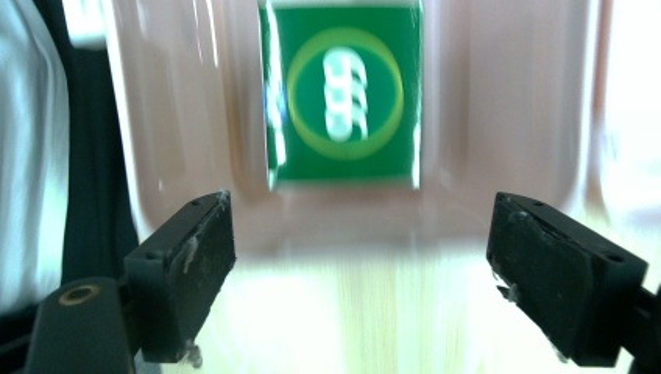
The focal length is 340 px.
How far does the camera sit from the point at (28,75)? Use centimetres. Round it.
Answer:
Approximately 27 cm.
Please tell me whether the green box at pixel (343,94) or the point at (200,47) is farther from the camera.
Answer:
The point at (200,47).
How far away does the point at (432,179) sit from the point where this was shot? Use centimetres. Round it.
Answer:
Approximately 25 cm.
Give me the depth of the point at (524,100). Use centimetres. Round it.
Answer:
Approximately 24 cm.
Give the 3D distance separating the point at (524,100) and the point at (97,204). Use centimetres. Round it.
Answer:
Approximately 36 cm.
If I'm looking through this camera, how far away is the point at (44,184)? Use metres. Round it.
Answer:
Approximately 0.29 m.
